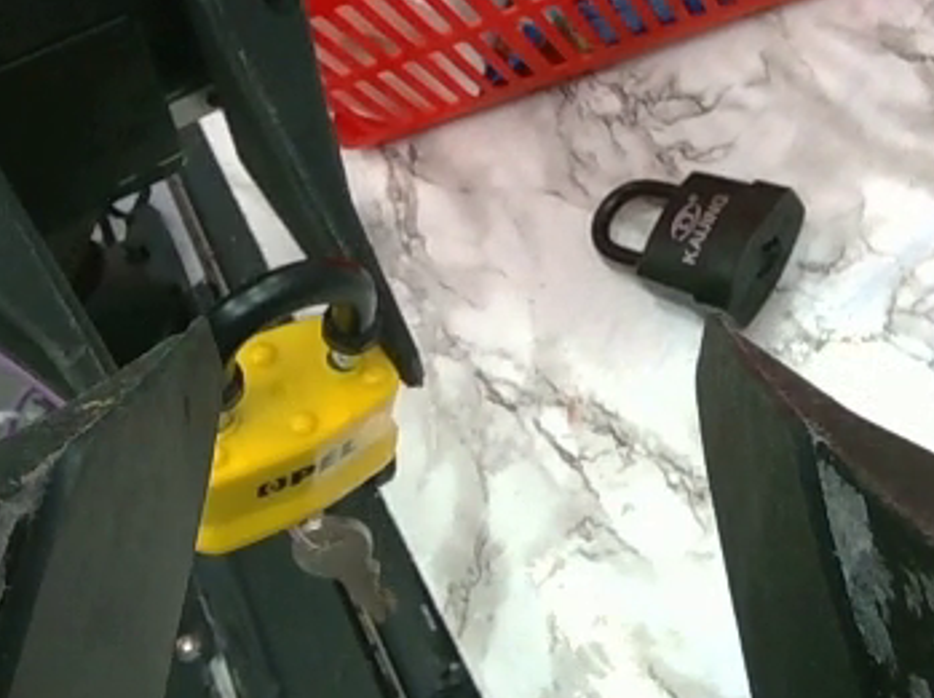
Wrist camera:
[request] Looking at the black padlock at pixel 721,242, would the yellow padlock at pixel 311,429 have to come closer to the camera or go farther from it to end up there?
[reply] farther
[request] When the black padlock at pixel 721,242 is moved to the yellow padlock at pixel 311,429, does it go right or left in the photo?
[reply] left
